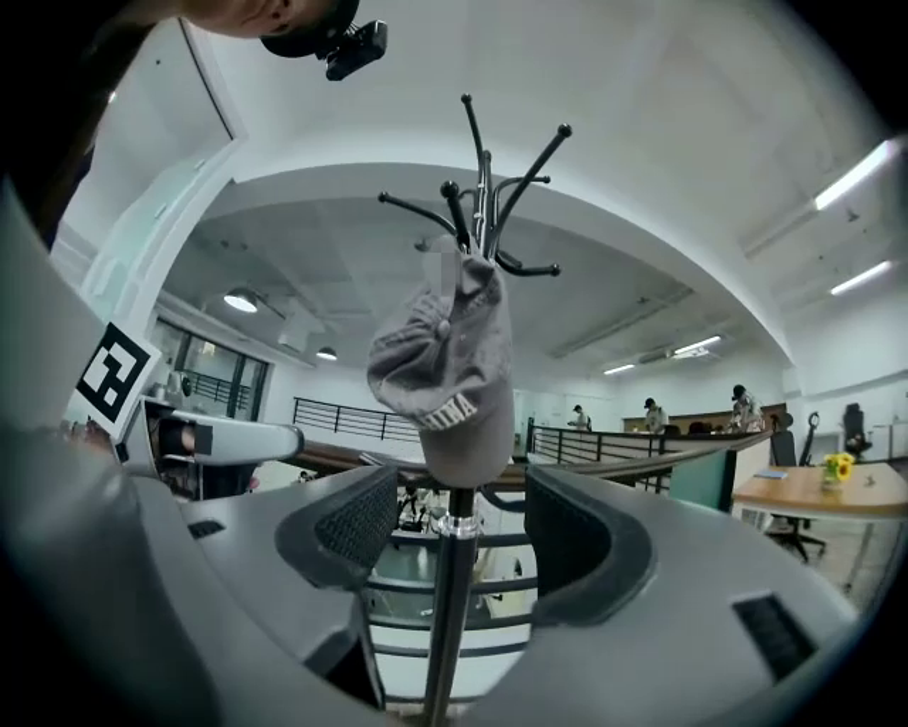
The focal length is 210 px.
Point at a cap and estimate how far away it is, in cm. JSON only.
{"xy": [440, 362], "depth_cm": 18.4}
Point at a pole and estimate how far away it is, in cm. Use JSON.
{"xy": [458, 528], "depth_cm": 21.5}
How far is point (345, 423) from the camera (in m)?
5.264
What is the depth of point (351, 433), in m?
5.226
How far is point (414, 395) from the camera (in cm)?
17.1
